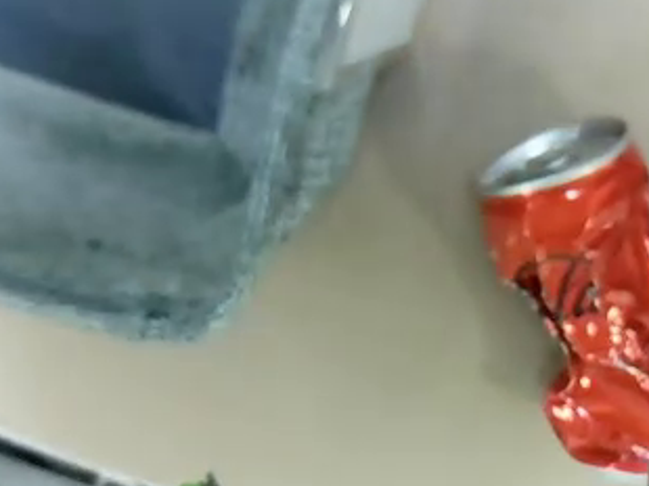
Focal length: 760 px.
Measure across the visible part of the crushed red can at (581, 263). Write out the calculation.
Actual size ≈ 12.4 cm
Edge pixels: (548, 130), (635, 473)
Apparent size = √((635 - 548)² + (473 - 130)²) = 354 px
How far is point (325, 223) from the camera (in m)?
0.263
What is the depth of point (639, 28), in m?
0.233
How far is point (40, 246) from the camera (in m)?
0.213
